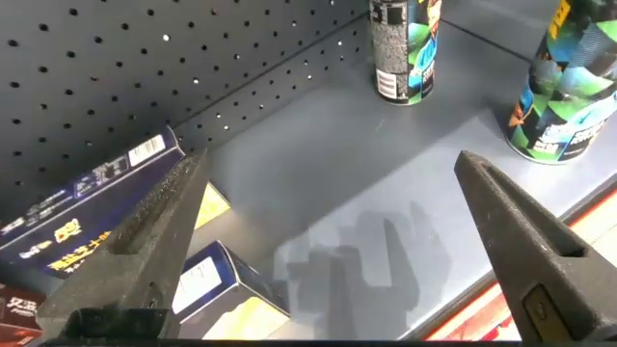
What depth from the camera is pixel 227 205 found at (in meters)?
0.330

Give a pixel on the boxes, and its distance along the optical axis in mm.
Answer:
(87, 188), 253 mm

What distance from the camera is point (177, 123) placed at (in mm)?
347

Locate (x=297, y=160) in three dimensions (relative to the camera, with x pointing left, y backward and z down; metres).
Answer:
(0.012, -0.351, -0.018)

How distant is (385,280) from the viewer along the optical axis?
0.257 metres

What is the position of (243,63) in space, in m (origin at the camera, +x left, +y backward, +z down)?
(0.068, -0.334, -0.120)

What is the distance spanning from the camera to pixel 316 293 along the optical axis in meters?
0.263

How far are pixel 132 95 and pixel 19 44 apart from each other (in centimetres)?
8.5

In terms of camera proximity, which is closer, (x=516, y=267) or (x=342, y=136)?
(x=516, y=267)

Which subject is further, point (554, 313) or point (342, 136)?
point (342, 136)

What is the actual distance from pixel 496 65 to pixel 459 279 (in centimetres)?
26.1

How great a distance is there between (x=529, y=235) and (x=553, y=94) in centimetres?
21.8

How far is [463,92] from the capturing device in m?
0.354

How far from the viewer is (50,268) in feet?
0.882

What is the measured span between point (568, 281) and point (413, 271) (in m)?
0.196

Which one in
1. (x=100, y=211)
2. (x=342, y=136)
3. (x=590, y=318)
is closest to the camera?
(x=590, y=318)

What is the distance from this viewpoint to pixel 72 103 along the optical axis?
28.5cm

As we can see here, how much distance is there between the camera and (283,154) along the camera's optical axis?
360 mm
